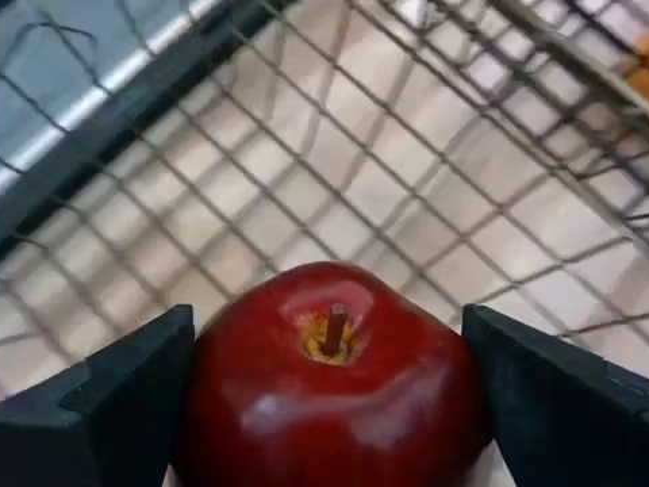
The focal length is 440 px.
Can you tell how far the red apple @ x=331, y=379 is from the camera? [centimetres] Roughly is fine. Return JSON.
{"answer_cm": 8}
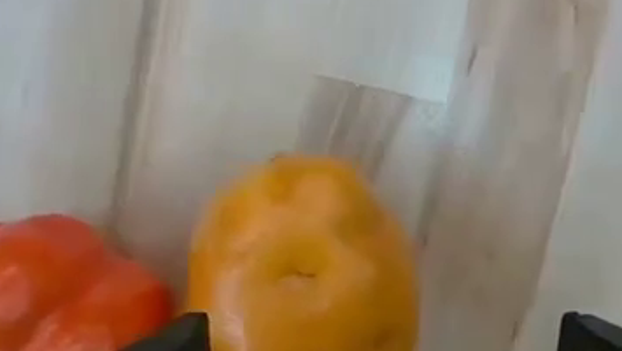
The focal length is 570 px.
Can you tell how far the yellow-orange fruit @ x=305, y=320 is from the camera? [centimetres] Roughly is fine. Return JSON.
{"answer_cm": 13}
